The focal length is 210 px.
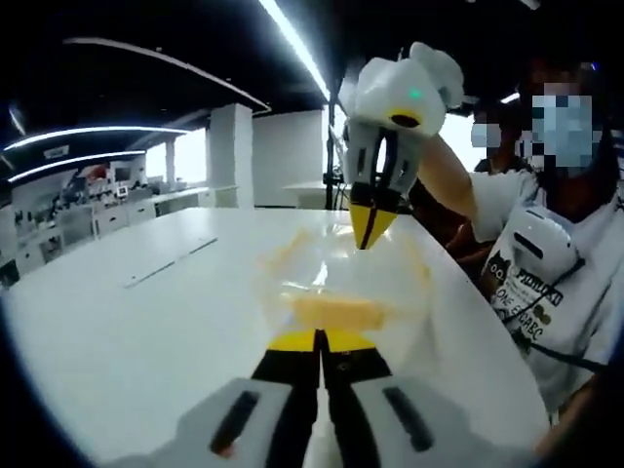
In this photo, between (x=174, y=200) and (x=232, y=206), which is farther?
(x=232, y=206)

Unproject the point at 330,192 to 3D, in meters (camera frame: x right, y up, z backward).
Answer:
(0.068, 0.212, -1.076)

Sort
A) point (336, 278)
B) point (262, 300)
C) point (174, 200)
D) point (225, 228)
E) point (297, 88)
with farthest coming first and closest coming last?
point (297, 88), point (174, 200), point (225, 228), point (336, 278), point (262, 300)

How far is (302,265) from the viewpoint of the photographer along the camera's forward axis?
0.358 meters

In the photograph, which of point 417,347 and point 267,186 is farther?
point 267,186

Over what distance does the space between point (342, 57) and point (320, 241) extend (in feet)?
10.742

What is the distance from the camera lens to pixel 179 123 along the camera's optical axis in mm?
3846

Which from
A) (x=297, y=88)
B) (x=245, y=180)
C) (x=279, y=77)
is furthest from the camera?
(x=245, y=180)

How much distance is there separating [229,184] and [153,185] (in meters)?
1.817

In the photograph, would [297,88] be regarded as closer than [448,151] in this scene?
No

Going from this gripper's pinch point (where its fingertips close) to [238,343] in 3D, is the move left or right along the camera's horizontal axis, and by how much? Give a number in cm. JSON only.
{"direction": "left", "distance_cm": 7.6}

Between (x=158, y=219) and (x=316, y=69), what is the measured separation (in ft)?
9.891

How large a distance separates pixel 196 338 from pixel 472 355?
284 mm

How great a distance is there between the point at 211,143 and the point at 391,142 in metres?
4.954

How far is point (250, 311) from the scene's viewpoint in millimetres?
228

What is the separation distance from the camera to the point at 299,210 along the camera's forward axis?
0.885m

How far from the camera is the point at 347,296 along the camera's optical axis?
10.18 inches

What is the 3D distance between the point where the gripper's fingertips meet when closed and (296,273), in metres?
0.206

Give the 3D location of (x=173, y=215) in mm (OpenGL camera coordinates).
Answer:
(-744, 86, -872)

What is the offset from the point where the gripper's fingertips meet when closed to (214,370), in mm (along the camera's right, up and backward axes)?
(-88, -72, -11)

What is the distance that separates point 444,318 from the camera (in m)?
0.196

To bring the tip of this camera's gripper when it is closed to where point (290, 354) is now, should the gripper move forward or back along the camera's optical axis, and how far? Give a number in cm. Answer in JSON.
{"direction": "back", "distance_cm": 4.6}

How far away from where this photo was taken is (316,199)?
2.613 metres

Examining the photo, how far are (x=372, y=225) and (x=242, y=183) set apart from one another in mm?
4563

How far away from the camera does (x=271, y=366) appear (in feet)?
0.223

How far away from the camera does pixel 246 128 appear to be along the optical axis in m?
4.135

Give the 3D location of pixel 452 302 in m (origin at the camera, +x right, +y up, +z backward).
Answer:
(0.183, -0.094, -0.221)
